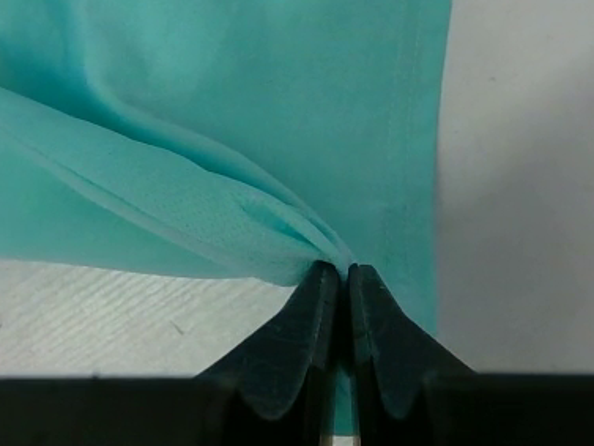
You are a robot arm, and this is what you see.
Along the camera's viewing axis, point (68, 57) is 213 millimeters out.
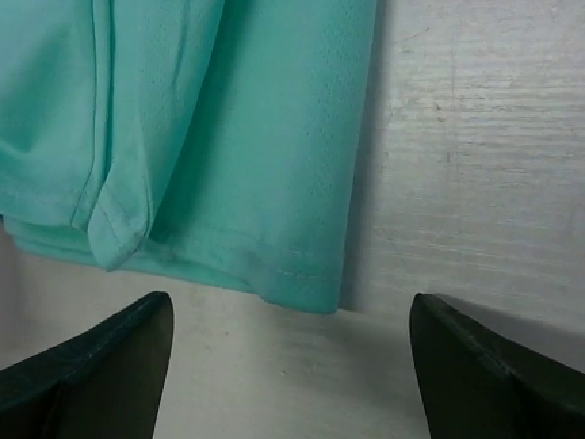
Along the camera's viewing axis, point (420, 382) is 135 millimeters out.
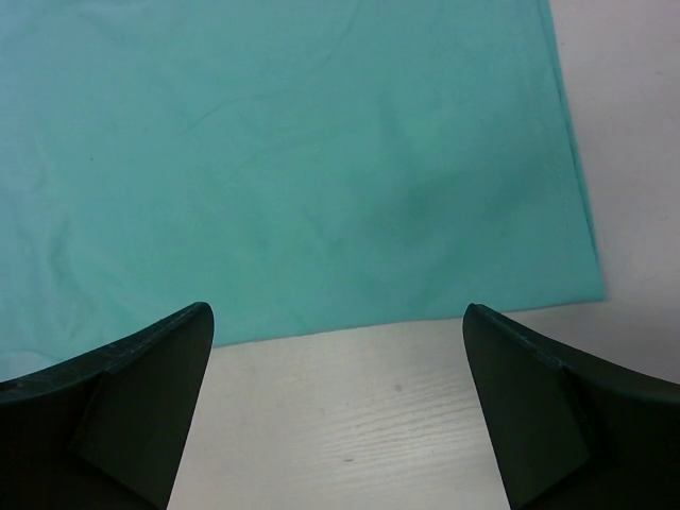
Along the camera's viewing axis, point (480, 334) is 128 millimeters out.
